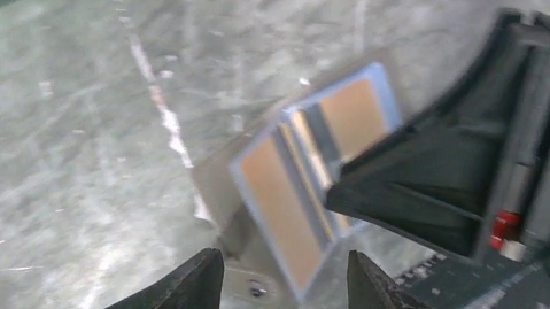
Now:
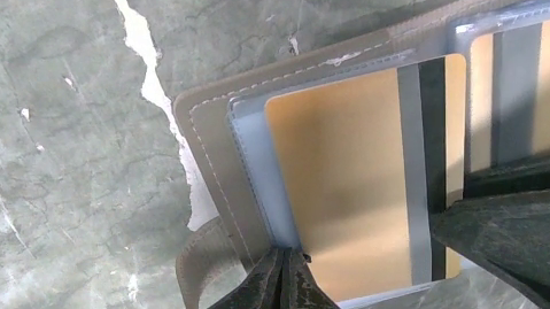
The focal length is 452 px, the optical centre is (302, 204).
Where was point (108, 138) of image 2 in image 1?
[158, 168]
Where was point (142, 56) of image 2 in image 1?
[172, 129]
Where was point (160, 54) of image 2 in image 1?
[179, 127]
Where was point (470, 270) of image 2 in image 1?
[360, 235]
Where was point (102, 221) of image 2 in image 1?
[155, 213]
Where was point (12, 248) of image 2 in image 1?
[110, 232]
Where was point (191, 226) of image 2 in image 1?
[198, 214]
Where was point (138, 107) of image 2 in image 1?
[171, 152]
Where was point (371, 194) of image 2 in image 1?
[287, 184]
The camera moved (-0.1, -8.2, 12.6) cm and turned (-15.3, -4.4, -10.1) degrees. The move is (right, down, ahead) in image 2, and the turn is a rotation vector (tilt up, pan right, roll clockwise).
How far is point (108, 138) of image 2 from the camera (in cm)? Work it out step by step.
Same point in image 1: (158, 168)
Lens distortion: small
With the camera's turn undone = (158, 168) rotated by (15.3, 4.4, 10.1) degrees = (207, 20)
Shift in y = 20 - 138 = -118 px
Pixels from centre = 20 - 204 = -184 px
Depth = (focal length * move down - pixels from centre * move ahead) / shift = (452 * (-8.2) - (-184) * 12.6) / (-118) = (-3706.4 - (-2318.4)) / (-118) = -1388 / (-118) = 11.8 cm
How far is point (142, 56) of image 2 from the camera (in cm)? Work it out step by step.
Same point in image 1: (172, 129)
Lens distortion: small
With the camera's turn undone = (172, 129) rotated by (15.3, 4.4, 10.1) degrees = (226, -22)
Shift in x = 226 - 142 = 84 px
Pixels from centre = 226 - 302 = -76 px
Depth = (focal length * move right - pixels from centre * move ahead) / shift = (452 * (-0.1) - (-76) * 12.6) / 84 = (-45.2 - (-957.6)) / 84 = 912.4 / 84 = 10.9 cm
